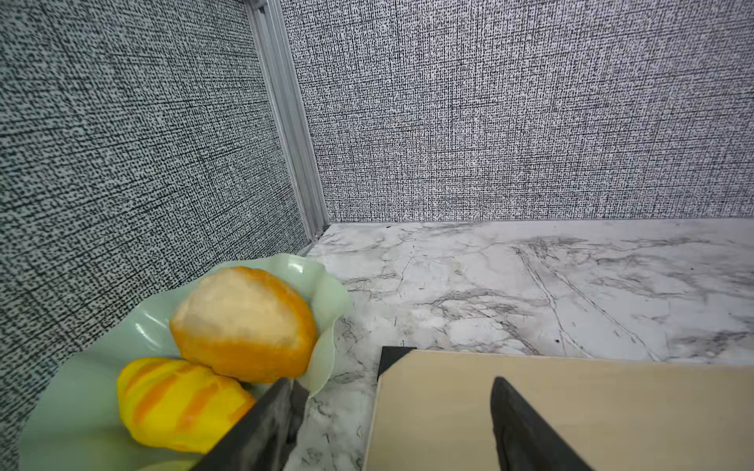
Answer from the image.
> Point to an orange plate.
Not in frame.
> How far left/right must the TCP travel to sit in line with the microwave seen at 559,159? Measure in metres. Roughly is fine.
Not found.
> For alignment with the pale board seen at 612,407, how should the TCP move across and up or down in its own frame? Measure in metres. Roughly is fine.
right: 0.17 / down: 0.10
